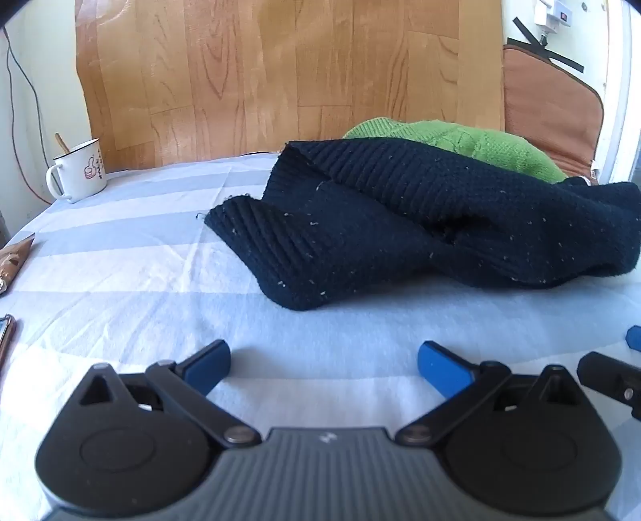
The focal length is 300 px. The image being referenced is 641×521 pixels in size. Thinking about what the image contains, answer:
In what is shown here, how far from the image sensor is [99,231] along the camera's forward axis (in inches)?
9.32

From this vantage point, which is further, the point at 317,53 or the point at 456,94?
the point at 456,94

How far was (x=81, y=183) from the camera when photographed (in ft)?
0.973

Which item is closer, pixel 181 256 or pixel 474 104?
pixel 181 256

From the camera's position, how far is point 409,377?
0.410 ft

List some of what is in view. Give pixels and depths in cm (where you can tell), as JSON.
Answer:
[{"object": "snack packet", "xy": [14, 261]}, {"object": "phone", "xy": [6, 337]}, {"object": "crumpled dark navy knit garment", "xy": [401, 225]}, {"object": "white enamel mug", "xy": [78, 170]}, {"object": "wood-pattern board", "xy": [281, 76], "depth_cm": 34.7}, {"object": "light blue striped sheet", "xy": [140, 261], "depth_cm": 19.6}]

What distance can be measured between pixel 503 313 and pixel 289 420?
132 mm

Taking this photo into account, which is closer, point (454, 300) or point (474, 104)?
point (454, 300)

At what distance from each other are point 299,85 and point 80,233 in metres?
0.339

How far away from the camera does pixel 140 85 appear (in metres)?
0.310

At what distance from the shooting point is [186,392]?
7.3 centimetres

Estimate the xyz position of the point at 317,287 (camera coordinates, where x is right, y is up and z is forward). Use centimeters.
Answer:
(-0.5, -0.7, 15.0)

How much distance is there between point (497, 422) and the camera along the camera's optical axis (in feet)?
0.186

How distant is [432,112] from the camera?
0.390 m

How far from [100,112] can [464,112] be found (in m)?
0.581

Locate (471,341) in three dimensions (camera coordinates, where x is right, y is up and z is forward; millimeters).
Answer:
(75, -35, 140)

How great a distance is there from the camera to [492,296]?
0.538 ft

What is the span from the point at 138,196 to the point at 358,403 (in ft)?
1.127
